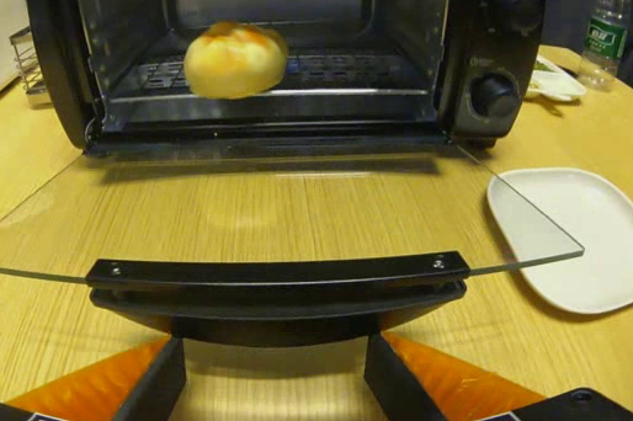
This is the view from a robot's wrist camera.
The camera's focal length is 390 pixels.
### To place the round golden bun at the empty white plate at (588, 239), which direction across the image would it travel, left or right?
right

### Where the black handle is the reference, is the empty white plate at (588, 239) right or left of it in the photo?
right

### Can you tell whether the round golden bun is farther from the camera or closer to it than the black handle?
farther

